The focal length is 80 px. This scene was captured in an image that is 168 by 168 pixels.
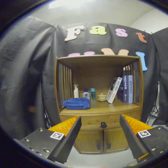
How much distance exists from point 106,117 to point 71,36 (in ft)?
3.843

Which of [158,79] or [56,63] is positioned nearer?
[56,63]

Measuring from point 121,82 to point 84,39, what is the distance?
31.09 inches

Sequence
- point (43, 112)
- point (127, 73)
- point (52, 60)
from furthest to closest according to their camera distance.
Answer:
point (52, 60) > point (43, 112) > point (127, 73)

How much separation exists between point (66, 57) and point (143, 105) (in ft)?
3.753

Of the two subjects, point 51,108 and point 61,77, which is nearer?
point 61,77

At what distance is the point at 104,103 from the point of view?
598mm

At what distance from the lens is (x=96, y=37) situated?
847 mm

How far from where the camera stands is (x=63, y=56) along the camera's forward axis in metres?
0.876

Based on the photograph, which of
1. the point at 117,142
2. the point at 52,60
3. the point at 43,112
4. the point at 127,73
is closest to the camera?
the point at 117,142

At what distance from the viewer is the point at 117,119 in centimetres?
38.4

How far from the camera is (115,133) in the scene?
0.373 metres

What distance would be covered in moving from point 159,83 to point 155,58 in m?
0.476

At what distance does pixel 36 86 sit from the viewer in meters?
0.732

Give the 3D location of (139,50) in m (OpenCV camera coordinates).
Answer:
(0.748, -0.578, 0.775)

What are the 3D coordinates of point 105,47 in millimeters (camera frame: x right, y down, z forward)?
(238, -524, 821)

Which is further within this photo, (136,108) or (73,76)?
(73,76)

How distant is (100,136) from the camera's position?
1.274 feet

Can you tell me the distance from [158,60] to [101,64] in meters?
1.095

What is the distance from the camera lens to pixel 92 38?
0.851 m

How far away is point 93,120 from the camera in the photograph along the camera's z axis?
1.320 feet

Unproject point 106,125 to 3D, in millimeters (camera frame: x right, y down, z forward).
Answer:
(118, 276, 368)

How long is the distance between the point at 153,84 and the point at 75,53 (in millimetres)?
1193
